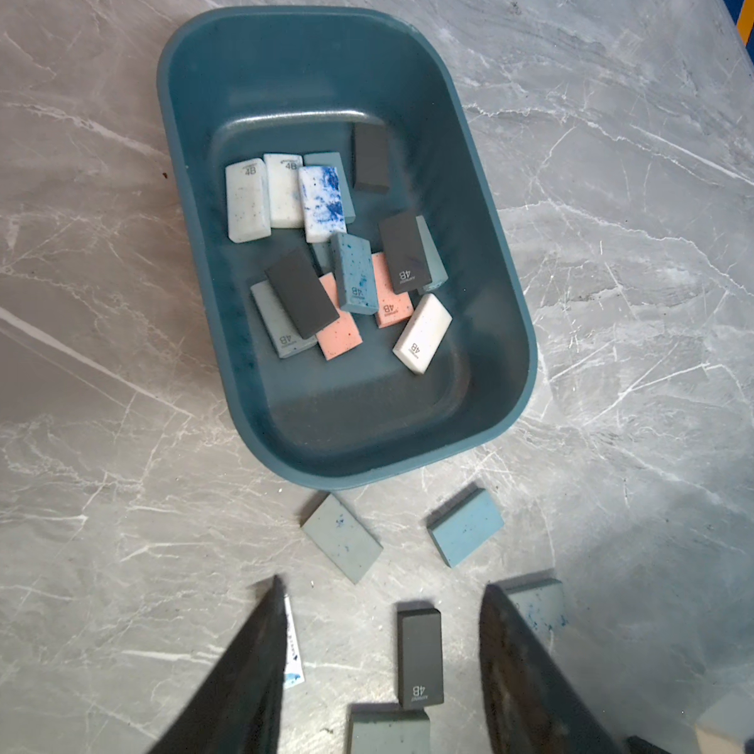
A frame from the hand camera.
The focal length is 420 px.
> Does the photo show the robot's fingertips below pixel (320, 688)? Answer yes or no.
No
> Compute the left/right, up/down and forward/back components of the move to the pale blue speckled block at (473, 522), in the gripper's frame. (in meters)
0.054 meters to the right, 0.111 meters down, 0.133 meters forward
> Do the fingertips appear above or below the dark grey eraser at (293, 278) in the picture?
Below
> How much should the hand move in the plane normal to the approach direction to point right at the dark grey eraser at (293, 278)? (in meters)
0.054 meters to the left, 0.021 meters up
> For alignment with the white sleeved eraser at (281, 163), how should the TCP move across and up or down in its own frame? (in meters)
0.068 meters to the left, 0.076 meters up
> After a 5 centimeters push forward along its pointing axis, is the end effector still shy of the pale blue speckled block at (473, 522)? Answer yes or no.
Yes
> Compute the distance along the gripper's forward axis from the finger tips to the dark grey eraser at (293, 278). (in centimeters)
18.0 centimeters
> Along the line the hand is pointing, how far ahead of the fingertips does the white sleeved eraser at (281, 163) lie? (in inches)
9.3 inches
